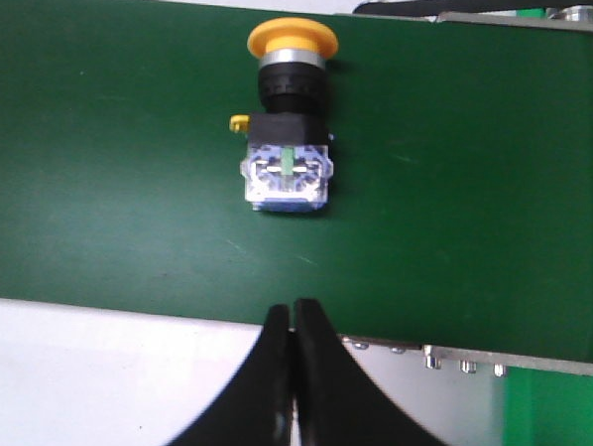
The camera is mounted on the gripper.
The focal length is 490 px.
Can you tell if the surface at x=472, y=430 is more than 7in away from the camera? yes
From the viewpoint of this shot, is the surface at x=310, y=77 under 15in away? yes
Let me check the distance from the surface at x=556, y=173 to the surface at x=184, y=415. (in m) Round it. 0.22m
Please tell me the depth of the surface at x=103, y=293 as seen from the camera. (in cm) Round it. 21cm
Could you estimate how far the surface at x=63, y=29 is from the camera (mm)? 236mm
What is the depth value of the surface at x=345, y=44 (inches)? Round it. 9in
